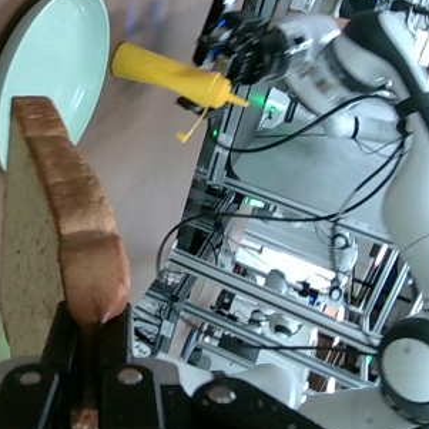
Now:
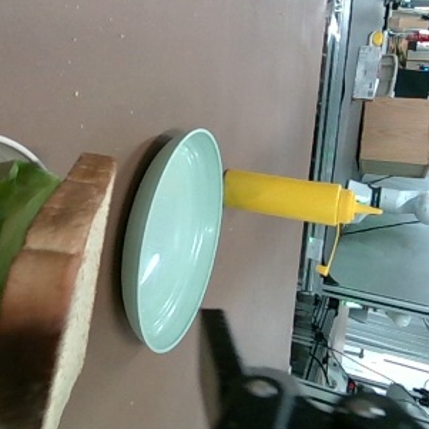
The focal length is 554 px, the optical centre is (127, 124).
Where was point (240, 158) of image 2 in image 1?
[138, 35]
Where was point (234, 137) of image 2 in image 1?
[136, 10]
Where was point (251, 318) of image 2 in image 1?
[137, 186]
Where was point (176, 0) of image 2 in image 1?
out of view
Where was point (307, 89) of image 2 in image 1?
out of view
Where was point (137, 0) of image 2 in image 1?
out of view
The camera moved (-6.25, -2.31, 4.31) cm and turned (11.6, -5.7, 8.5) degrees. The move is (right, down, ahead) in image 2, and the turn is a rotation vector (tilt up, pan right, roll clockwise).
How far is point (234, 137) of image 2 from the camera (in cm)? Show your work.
Same point in image 1: (136, 10)
Lens distortion: small
With the camera's turn undone = (136, 10) rotated by (-11.6, 5.7, -8.5) degrees = (182, 119)
Shift in x = 182 - 234 = -52 px
Pixels from centre = 182 - 127 = 55 px
Depth = (focal length * move right - pixels from centre * move ahead) / shift = (554 * (-6.25) - 55 * 4.31) / (-52) = (-3462.5 - 237.05) / (-52) = -3699.55 / (-52) = 71.1 cm
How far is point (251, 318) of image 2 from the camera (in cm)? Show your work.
Same point in image 1: (137, 186)
Lens distortion: small
With the camera's turn undone = (137, 186) rotated by (-11.6, 5.7, -8.5) degrees = (212, 298)
Shift in x = 212 - 251 = -39 px
Pixels from centre = 212 - 127 = 85 px
Depth = (focal length * move right - pixels from centre * move ahead) / shift = (554 * (-6.25) - 85 * 4.31) / (-39) = (-3462.5 - 366.35) / (-39) = -3828.85 / (-39) = 98.2 cm
